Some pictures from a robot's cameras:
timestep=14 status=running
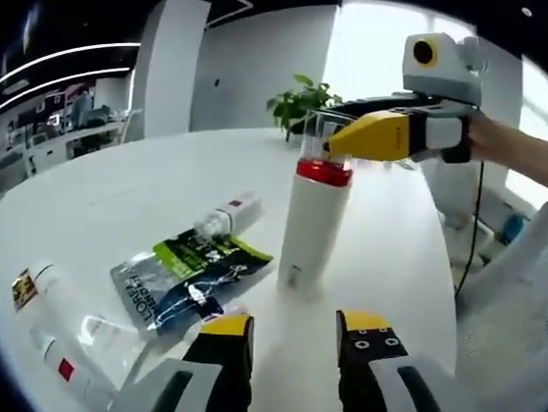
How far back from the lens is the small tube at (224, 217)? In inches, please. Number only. 10.0
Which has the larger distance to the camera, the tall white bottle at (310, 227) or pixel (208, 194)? pixel (208, 194)
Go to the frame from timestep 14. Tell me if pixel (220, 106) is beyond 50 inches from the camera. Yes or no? Yes
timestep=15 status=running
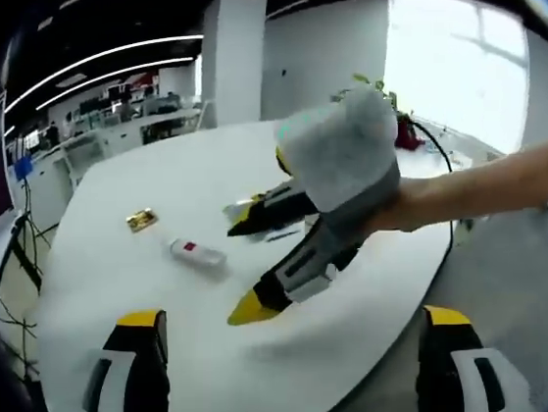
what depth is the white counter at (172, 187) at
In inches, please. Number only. 18.9
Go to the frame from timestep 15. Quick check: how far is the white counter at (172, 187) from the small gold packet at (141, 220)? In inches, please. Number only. 5.5
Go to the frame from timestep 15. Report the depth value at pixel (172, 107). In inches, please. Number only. 98.4
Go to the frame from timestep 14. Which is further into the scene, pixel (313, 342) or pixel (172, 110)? pixel (172, 110)
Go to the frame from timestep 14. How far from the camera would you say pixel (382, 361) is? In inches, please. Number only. 1.9
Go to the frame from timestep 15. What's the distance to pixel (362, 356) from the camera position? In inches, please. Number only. 6.3
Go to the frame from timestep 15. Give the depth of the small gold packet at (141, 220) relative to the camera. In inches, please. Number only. 14.2
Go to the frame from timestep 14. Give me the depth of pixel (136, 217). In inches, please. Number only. 10.8
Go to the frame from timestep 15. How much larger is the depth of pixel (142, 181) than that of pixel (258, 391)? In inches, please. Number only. 15.2
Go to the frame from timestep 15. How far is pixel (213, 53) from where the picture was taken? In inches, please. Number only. 86.3
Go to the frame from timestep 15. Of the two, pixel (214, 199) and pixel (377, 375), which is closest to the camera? pixel (377, 375)
